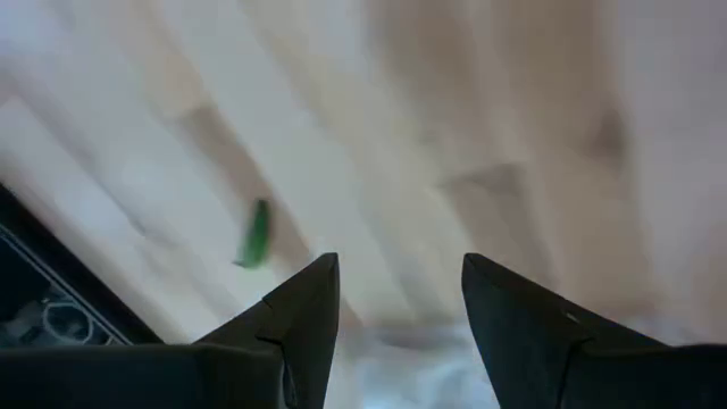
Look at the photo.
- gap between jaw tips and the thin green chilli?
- Around 147 millimeters.
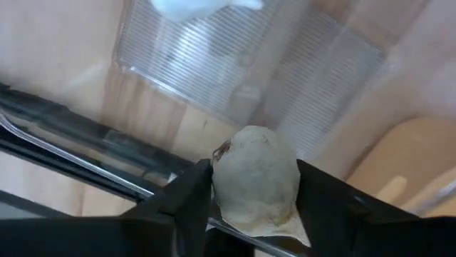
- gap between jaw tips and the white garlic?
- Around 23 millimeters.
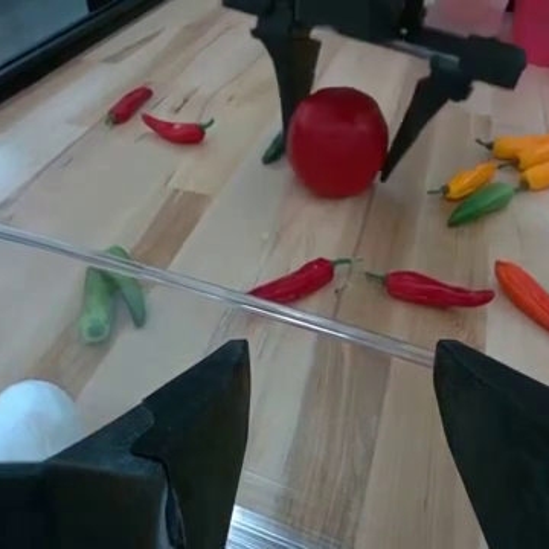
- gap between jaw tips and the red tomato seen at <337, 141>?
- Around 211 millimeters.
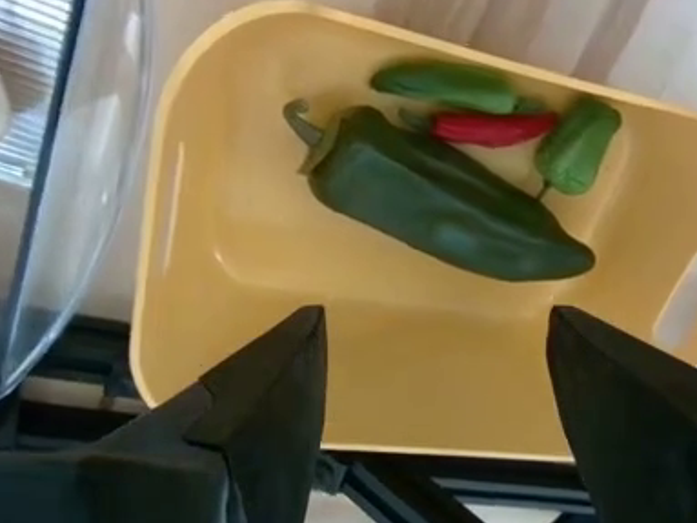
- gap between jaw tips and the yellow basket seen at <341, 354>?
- Around 143 millimeters.
